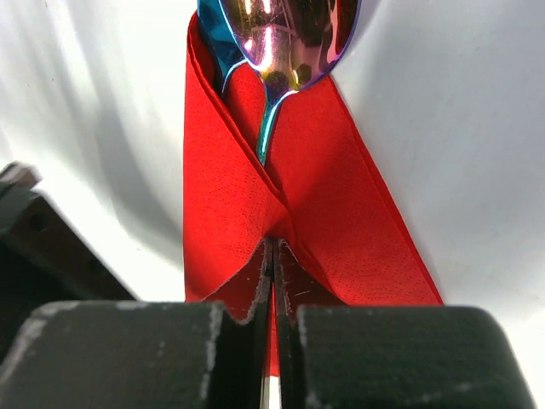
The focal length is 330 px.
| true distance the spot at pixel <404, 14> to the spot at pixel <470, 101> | 3 cm |
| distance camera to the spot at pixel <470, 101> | 9 cm |
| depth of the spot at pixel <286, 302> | 8 cm |
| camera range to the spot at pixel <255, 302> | 8 cm |
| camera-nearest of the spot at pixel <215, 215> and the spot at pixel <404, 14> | the spot at pixel <404, 14> |
